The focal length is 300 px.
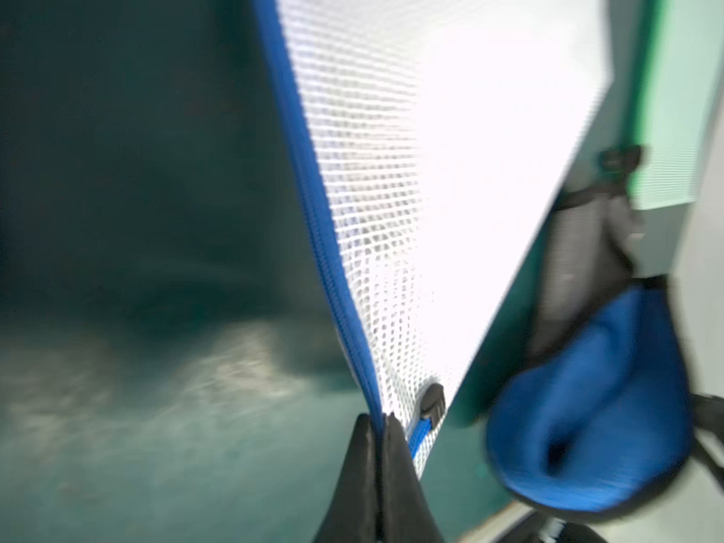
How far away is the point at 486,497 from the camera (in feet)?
0.79

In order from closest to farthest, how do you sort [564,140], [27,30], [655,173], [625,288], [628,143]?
[27,30] < [564,140] < [625,288] < [628,143] < [655,173]

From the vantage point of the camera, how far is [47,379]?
0.10 meters

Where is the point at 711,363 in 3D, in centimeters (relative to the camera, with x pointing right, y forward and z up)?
(52.3, 41.7, -12.8)

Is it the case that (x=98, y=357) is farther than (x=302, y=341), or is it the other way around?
(x=302, y=341)

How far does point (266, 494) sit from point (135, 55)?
15.9 centimetres

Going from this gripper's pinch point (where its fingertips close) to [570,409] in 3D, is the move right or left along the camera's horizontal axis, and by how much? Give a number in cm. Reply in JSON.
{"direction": "right", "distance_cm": 12.1}

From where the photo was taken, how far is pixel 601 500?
0.15 m

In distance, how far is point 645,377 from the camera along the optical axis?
0.597ft

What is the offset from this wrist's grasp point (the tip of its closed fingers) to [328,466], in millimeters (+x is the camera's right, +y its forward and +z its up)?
(-23, 58, -42)

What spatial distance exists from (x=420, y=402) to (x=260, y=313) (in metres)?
0.07

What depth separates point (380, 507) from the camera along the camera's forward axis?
0.228 feet

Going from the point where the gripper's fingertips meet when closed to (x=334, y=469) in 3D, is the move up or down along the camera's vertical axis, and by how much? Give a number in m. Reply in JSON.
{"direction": "down", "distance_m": 0.044}

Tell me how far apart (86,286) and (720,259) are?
0.68 metres

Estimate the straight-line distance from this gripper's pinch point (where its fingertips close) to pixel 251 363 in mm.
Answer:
59

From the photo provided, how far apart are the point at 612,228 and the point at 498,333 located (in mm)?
135

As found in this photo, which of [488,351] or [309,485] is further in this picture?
[488,351]

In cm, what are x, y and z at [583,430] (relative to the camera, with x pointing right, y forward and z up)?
(13.7, 17.9, -9.2)

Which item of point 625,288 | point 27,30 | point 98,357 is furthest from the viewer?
point 625,288

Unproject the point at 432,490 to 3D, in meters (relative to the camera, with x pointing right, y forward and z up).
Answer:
(0.048, 0.203, -0.137)

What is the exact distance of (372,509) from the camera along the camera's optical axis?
6.4 centimetres

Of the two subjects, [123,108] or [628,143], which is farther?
[628,143]

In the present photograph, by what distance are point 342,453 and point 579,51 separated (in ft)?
0.83

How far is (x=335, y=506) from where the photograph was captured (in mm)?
63

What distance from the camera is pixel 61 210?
0.289 ft

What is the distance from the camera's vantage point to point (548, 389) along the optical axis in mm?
179
